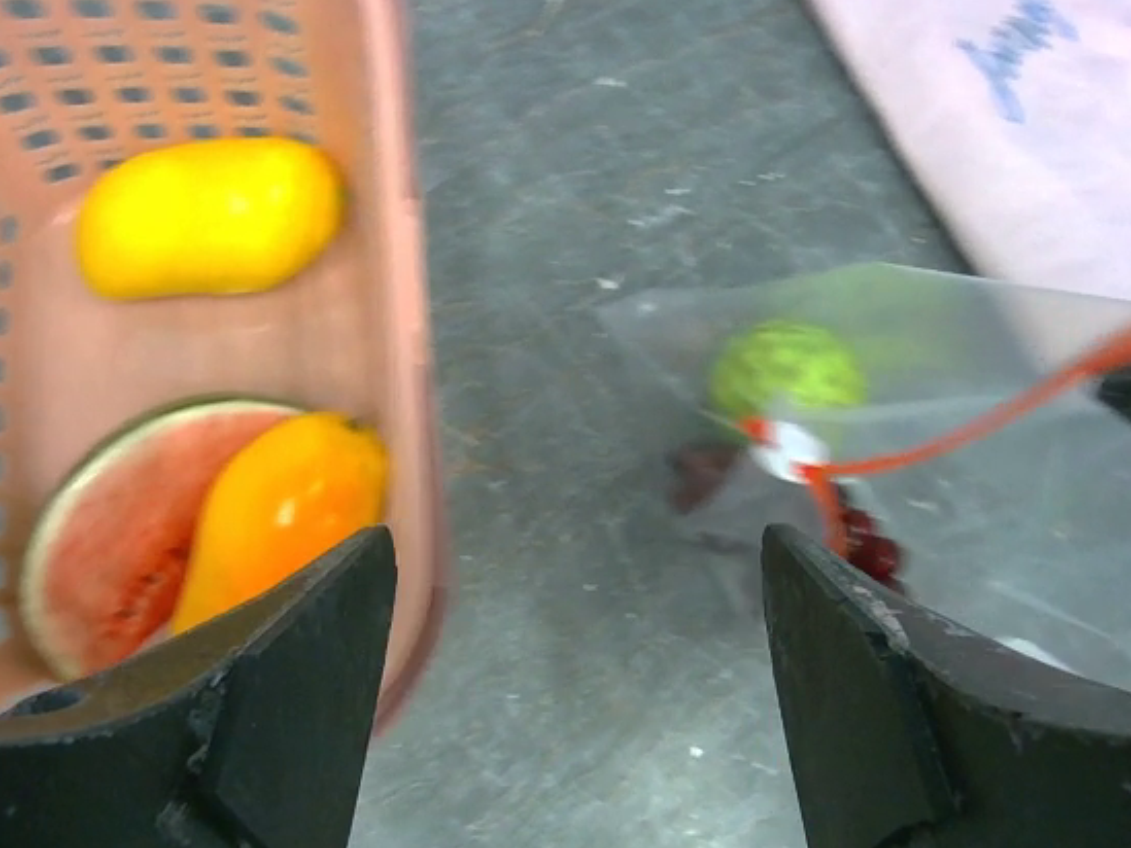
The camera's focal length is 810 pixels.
The yellow fruit near [215, 215]: how wide in meters? Tell me briefly.

The yellow fruit near [215, 215]: about 0.066 metres.

Compare the depth of the bag near [1066, 569] and the yellow fruit near [215, 215]. Which is farther? Answer in a sentence.

The bag is the more distant one.

From end to end, how long is the yellow fruit near [215, 215] in meters? Tell me briefly.

0.112 metres end to end.

